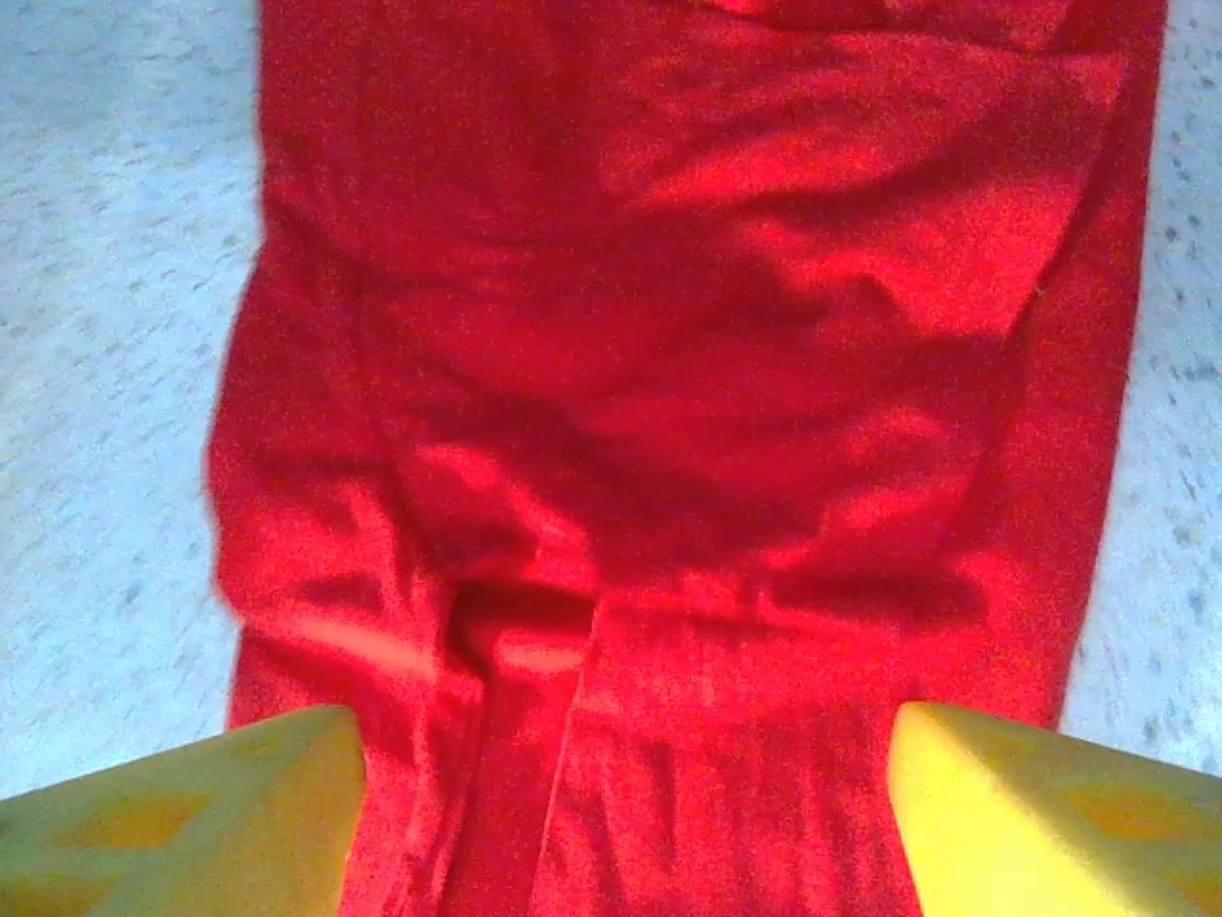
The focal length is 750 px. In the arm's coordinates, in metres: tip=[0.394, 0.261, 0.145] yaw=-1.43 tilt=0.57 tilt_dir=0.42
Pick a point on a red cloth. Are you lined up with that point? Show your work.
Red cloth: pixel (663, 438)
Going straight down, the gripper lands at: (696, 623)
Error right in the picture ≈ -0.009 m
Error up in the picture ≈ 0.053 m
Picture right, in the arm's axes = (cos(yaw), sin(yaw)) = (cos(-1.43), sin(-1.43)) = (0.140, -0.990)
Picture up, in the arm's axes = (-sin(yaw), cos(yaw)) = (0.990, 0.140)
Move = error right * picture right + error up * picture up = -0.009 * (0.140, -0.990) + 0.053 * (0.990, 0.140) = (0.051, 0.016) m
Target = tip + move = (0.394, 0.261) + (0.051, 0.016) = (0.445, 0.277) m
Length of the move = sqrt(0.051^2 + 0.016^2) = 0.053 m
Lined up (within 0.02 m)? 0.053 >= 0.02, so no
